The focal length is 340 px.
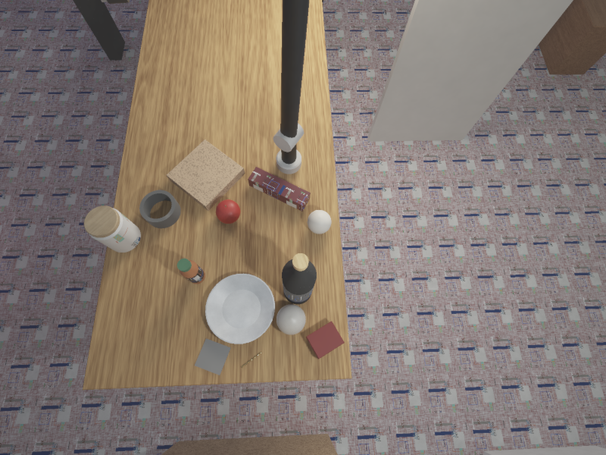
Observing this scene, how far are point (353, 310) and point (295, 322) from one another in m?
0.993

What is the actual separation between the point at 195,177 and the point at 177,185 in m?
0.057

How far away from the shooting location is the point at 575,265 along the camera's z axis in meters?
1.871

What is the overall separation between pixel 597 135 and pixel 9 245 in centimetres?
351.8

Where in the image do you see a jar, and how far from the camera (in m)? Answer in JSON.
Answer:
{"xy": [112, 229], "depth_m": 0.818}

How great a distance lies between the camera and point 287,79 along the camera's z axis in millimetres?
693

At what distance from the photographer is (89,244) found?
1827 millimetres

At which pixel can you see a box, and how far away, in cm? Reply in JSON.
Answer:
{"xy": [325, 340], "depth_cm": 83.6}

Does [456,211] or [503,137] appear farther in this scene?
[503,137]

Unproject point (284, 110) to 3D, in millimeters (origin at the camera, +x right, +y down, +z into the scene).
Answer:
(-43, -270, 788)

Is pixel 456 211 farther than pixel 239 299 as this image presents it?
Yes

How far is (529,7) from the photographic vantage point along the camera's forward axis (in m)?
1.311

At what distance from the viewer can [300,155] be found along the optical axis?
1020 mm

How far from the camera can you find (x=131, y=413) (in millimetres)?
1557

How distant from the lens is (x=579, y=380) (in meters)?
1.666

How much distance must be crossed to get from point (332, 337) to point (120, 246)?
1.936ft

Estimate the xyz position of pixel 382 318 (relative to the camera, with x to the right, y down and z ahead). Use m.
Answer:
(0.403, 0.461, 1.741)

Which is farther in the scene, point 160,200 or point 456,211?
point 456,211

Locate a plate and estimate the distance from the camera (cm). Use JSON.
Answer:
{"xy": [240, 309], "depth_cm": 88.8}

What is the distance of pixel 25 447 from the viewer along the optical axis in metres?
1.499
